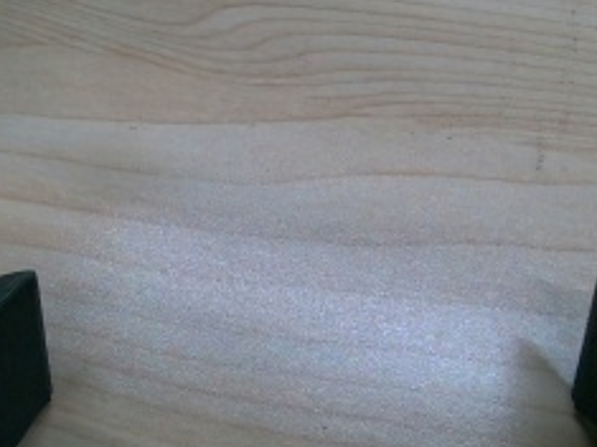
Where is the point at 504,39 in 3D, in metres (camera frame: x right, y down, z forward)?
(0.051, -0.046, 0.145)

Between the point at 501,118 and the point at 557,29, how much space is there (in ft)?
0.11

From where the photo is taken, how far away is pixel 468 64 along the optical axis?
0.14m

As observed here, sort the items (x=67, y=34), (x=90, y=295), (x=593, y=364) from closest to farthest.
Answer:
(x=593, y=364), (x=90, y=295), (x=67, y=34)

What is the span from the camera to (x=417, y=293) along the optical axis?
11.5cm

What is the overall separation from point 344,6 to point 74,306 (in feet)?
0.34

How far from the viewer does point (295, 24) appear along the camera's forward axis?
0.15m

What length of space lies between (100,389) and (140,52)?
8.7 cm

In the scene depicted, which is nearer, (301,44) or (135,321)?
(135,321)

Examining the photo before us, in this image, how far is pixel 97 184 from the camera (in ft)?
0.41

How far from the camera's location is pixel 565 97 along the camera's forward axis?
0.14 meters

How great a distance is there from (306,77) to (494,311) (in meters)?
0.07

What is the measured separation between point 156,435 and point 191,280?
3.1cm

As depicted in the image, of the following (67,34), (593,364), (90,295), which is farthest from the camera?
(67,34)

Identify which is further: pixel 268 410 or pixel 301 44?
pixel 301 44

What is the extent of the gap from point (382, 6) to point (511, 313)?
8.7 cm

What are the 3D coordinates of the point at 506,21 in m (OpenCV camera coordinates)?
(0.053, -0.052, 0.148)

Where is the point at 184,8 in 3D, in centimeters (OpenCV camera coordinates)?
(-3.1, -5.8, 15.1)

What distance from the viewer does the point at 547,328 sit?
4.41 inches

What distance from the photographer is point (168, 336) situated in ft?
0.35

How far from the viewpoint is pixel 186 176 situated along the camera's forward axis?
0.414 feet

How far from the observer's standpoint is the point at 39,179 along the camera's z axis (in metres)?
0.12

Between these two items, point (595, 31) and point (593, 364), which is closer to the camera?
point (593, 364)
